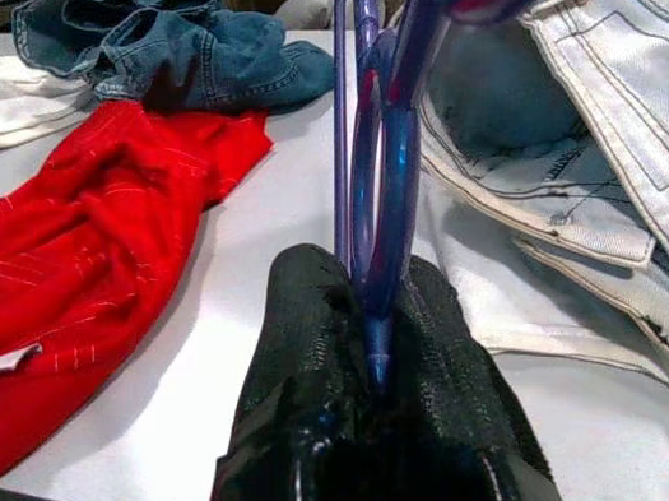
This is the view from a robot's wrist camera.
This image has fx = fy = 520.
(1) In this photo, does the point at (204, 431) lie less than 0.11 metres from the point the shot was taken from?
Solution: no
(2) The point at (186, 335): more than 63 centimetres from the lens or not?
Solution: no
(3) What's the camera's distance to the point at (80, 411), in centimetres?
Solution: 23.8 centimetres
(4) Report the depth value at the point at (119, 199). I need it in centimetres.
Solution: 31.0 centimetres
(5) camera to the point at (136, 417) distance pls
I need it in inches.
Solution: 9.2 inches
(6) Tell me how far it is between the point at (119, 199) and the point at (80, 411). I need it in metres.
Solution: 0.129 metres
